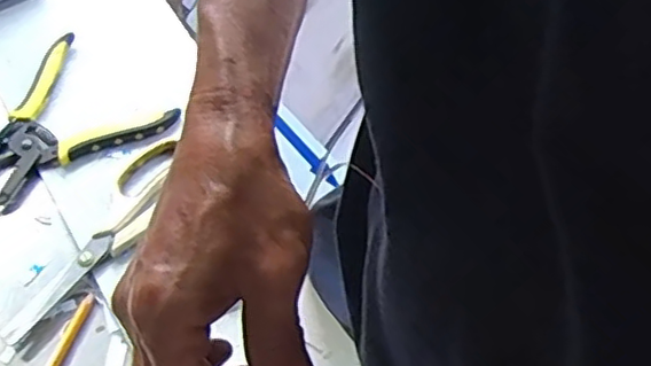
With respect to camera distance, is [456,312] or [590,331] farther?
[456,312]

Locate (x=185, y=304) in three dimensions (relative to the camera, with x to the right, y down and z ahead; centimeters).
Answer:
(-5.1, 4.4, 25.8)

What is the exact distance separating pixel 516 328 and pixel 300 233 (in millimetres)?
82

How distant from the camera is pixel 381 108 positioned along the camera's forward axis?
1.015 feet

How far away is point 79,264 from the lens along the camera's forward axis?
488 mm

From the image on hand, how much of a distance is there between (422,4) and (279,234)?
0.103 meters

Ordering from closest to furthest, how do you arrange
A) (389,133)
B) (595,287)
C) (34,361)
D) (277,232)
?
(595,287) < (277,232) < (389,133) < (34,361)

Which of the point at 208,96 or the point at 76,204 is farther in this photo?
the point at 76,204

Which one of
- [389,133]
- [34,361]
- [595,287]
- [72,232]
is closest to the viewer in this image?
[595,287]

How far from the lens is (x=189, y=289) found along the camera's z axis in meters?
0.258

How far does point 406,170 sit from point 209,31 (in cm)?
10.4

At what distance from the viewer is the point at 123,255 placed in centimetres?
50.2

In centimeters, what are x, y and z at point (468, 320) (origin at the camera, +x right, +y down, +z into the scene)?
(5.2, 5.1, 28.2)

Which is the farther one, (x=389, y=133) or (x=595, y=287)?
(x=389, y=133)

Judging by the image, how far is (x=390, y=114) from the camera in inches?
11.91

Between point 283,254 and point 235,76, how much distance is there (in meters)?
0.077

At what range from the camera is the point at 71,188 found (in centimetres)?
53.6

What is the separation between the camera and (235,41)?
0.997ft

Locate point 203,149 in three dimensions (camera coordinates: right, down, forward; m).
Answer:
(-0.048, -0.013, 0.280)

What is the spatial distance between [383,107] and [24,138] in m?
0.356

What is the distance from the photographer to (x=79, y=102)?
0.599m

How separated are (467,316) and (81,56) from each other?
1.544 ft

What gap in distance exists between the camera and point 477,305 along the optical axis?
0.908ft
